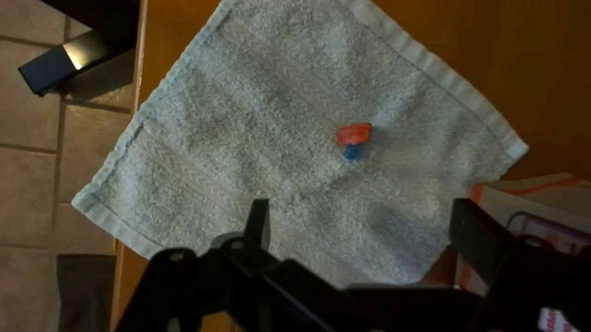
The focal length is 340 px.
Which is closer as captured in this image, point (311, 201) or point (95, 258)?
point (311, 201)

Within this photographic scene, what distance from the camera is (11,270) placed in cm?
110.2

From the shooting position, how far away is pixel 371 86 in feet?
0.771

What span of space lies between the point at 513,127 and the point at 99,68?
1.148 metres

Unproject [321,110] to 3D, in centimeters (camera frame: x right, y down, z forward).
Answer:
(1.6, -3.9, 23.2)

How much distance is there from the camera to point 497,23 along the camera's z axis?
24.4cm

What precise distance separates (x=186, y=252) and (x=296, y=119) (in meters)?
0.138

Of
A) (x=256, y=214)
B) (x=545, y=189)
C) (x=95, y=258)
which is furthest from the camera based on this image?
(x=95, y=258)

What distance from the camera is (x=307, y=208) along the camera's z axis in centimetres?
24.0

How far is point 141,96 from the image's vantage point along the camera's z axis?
0.218 m

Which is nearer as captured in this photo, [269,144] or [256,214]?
[256,214]

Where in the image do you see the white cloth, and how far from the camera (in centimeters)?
[231, 115], 22.1 centimeters

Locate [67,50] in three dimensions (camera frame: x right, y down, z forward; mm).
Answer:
(-615, -316, 906)

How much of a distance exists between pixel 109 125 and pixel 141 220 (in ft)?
3.291

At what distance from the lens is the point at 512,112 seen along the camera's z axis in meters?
0.256

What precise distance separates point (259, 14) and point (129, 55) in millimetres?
1017

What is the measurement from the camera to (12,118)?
103.4 centimetres

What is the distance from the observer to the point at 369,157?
0.241 metres
